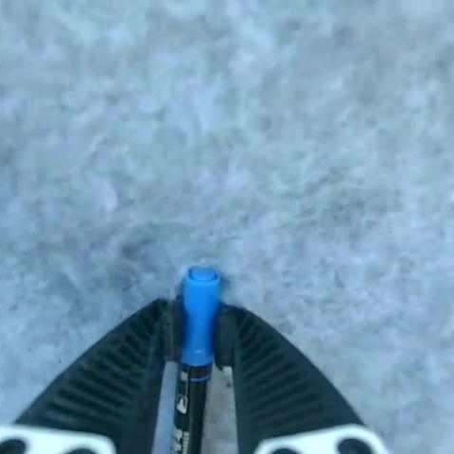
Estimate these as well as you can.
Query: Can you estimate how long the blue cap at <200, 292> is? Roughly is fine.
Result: around 3 cm
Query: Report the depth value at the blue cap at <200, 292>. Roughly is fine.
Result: around 11 cm
